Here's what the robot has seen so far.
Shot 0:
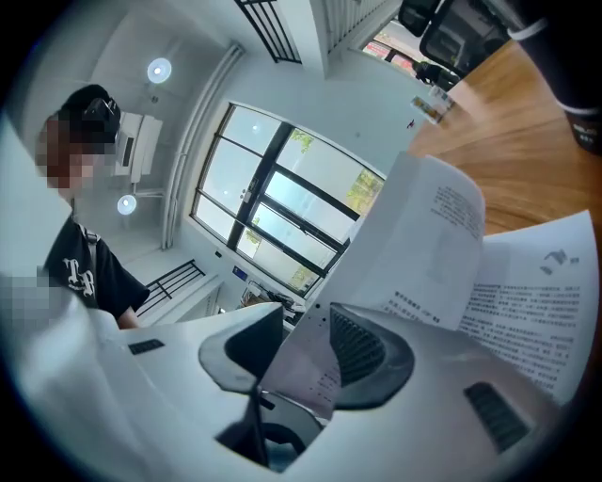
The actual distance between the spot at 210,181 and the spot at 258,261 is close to 2.70 m.
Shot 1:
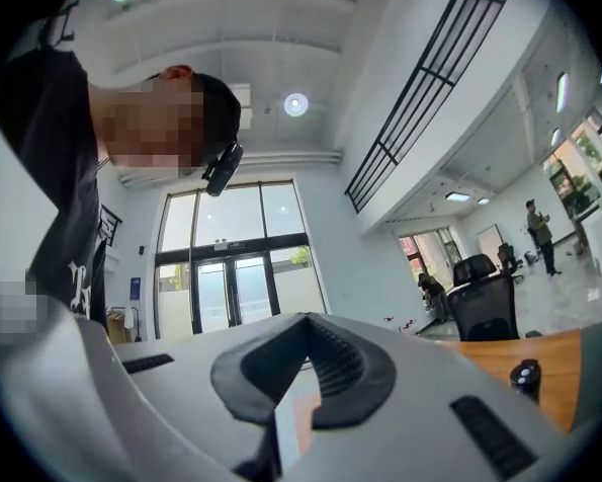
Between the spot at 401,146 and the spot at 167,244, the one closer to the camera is the spot at 401,146.
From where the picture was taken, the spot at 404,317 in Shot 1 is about 2.78 m away.
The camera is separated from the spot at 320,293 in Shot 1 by 3.11 m.
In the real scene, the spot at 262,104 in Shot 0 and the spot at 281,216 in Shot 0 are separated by 2.60 m, point to point.
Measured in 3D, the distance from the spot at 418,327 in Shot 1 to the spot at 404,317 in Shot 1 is 0.52 m.
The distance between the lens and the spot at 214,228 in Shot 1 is 3.33 m.
